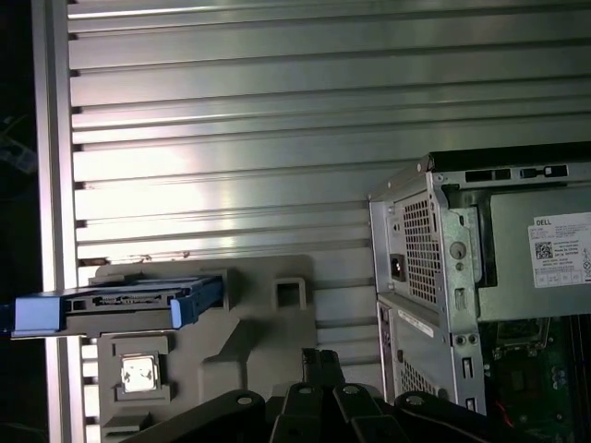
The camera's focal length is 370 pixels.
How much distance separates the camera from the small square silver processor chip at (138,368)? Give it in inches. 13.6
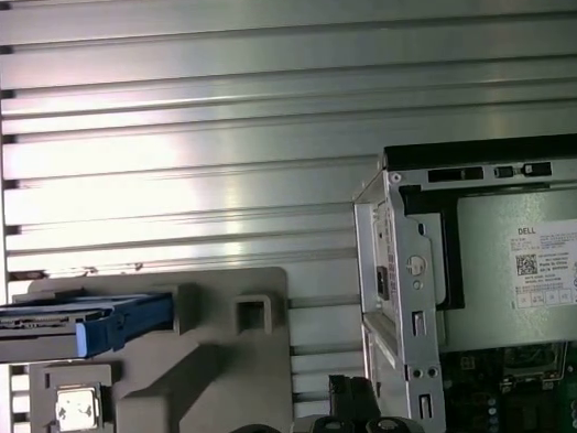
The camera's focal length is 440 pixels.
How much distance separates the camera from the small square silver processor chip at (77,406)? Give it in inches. 13.6
